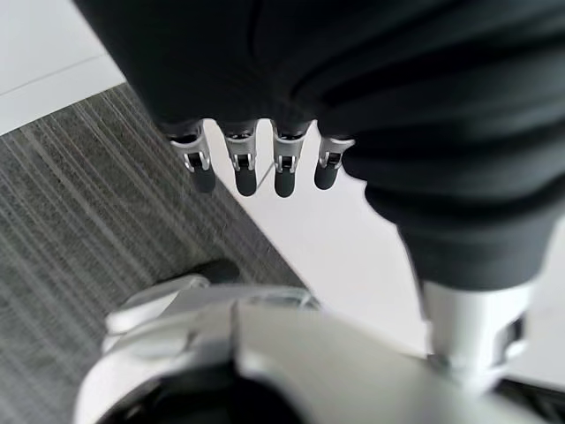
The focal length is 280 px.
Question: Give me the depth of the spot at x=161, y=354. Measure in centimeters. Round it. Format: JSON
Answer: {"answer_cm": 10}

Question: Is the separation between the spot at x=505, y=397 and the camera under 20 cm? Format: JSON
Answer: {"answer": true}

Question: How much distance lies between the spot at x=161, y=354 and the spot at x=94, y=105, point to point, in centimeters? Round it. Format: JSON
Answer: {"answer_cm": 67}

